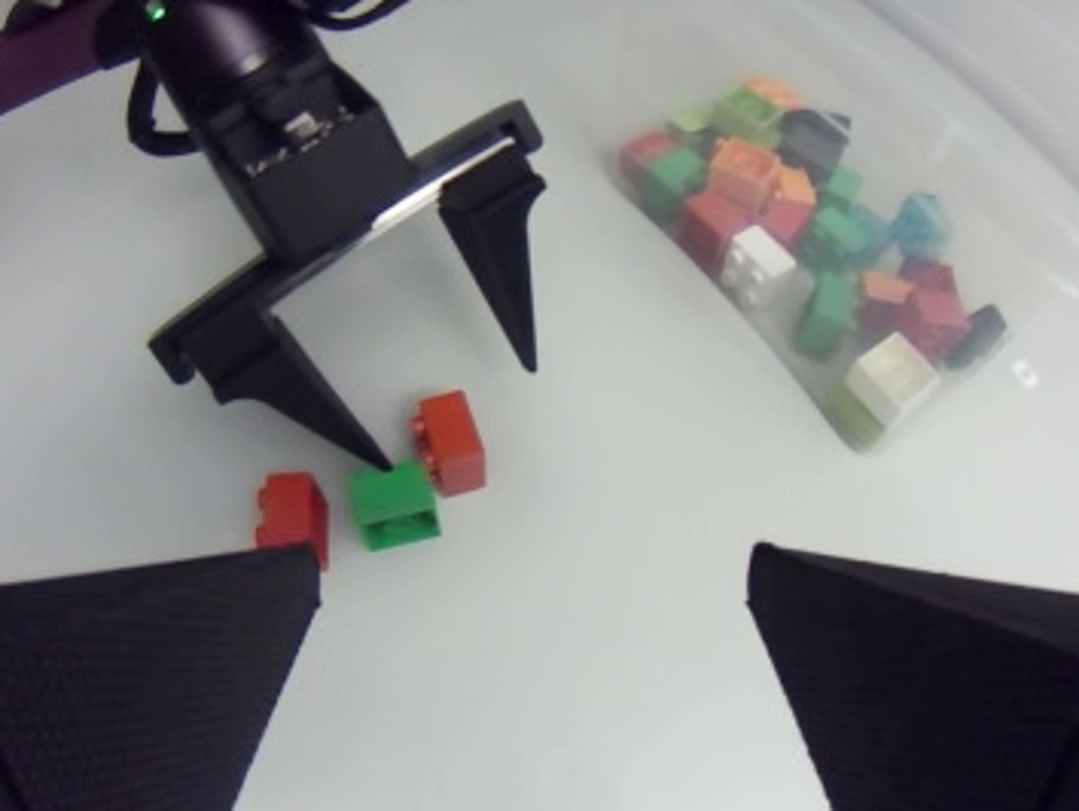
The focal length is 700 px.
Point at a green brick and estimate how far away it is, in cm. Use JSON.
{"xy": [391, 495], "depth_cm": 25.7}
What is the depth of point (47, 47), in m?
0.52
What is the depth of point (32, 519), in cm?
26.7
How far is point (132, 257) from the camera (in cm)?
35.9
